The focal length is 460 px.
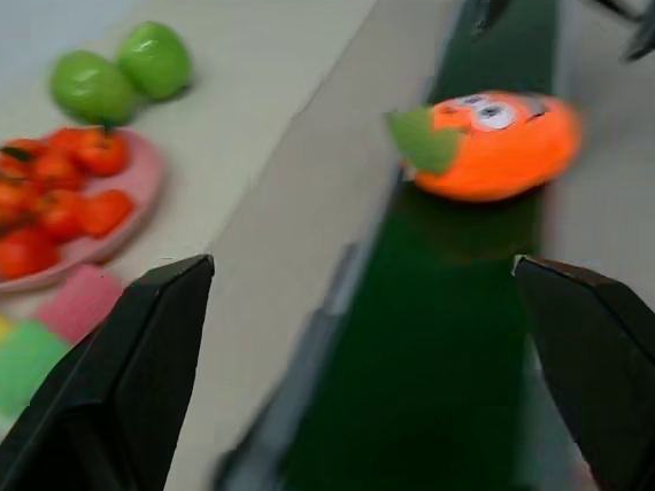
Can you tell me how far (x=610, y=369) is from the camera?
7.1 centimetres

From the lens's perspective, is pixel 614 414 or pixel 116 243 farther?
pixel 116 243

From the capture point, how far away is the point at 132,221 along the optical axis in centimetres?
34.8

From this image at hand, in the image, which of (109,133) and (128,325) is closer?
(128,325)

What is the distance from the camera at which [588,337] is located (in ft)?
0.25

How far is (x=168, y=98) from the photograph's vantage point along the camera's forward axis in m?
0.51

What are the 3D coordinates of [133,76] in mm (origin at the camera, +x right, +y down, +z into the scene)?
(-205, -180, 475)

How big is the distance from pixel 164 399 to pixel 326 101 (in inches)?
17.19

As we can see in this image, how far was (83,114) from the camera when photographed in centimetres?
43.7

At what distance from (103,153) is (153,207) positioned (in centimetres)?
6.7

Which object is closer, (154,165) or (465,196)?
(465,196)

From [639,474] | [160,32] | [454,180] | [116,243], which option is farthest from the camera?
[160,32]

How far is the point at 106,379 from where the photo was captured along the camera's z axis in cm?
6.1

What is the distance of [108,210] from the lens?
0.34m

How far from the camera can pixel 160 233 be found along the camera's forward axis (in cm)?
36.2

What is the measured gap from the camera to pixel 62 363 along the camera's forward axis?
0.06 m

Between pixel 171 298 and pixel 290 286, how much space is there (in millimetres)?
236

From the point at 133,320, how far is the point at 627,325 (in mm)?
76

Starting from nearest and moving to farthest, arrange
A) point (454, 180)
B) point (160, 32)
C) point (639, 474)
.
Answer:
point (639, 474)
point (454, 180)
point (160, 32)

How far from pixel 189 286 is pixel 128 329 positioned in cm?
2.0

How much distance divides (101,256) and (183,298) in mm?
290

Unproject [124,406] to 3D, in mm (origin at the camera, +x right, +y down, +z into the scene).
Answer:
(-28, 22, 61)

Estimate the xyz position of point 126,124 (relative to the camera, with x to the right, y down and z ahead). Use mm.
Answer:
(-214, -130, 479)
